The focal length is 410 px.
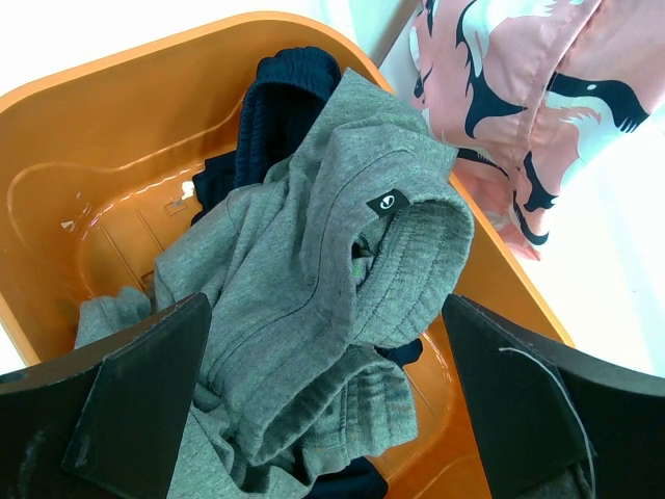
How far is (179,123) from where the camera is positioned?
33.5cm

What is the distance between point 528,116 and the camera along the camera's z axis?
233 millimetres

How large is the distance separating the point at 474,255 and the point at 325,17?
0.38 m

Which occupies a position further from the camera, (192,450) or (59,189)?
(59,189)

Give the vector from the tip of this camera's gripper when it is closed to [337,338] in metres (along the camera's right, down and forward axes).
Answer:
(0.004, 0.026, 0.068)

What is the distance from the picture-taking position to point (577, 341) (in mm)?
479

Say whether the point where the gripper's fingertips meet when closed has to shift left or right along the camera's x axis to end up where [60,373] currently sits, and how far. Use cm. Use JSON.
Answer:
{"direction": "left", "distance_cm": 5.0}

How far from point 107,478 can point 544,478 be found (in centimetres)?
9.1

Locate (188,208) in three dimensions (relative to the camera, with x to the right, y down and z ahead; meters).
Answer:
(-0.140, -0.043, 0.388)

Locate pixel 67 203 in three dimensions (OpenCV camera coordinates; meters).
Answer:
(-0.212, -0.040, 0.318)

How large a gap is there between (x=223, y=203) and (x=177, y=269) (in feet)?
0.18

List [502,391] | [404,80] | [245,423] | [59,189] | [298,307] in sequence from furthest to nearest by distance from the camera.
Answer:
[404,80] → [59,189] → [298,307] → [245,423] → [502,391]

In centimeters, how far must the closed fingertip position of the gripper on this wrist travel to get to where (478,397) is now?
5.9

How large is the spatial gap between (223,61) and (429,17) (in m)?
0.17

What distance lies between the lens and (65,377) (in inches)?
2.88

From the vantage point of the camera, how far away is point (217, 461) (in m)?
0.20

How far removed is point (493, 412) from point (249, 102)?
0.781ft

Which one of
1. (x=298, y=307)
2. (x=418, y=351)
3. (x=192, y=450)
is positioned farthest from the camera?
(x=418, y=351)

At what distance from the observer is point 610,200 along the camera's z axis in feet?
1.83

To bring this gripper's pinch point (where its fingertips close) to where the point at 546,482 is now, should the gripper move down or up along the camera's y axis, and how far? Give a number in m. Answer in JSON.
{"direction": "down", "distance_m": 0.029}

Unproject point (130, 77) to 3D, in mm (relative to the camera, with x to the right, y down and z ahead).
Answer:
(-133, -114, 261)

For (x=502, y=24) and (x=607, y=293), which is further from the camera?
(x=607, y=293)

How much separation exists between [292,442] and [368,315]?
0.09m

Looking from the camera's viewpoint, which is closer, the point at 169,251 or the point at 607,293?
the point at 169,251

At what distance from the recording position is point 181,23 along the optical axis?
0.46 meters

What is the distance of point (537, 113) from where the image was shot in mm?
227

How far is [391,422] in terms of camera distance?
253 mm
